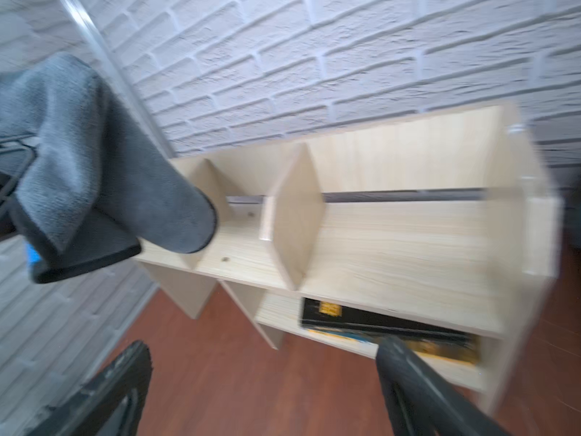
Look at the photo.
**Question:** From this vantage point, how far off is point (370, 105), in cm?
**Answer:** Close to 53.2 centimeters.

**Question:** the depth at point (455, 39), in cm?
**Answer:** The camera is 43.3 centimeters from point (455, 39).

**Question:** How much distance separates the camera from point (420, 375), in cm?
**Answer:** Roughly 7.6 centimeters from the viewpoint.

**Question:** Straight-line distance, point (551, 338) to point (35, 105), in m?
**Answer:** Approximately 0.654 meters.

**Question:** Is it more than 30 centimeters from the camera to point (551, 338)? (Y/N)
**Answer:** Y

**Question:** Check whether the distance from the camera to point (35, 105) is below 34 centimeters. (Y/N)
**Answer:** Y

